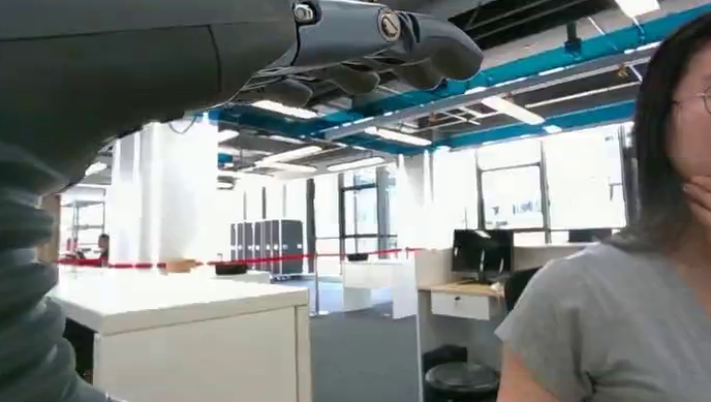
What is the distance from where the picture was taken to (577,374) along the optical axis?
17.73 inches

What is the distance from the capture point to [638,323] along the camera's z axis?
0.436 metres

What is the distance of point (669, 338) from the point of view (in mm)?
428

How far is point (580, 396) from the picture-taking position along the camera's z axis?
1.477 ft
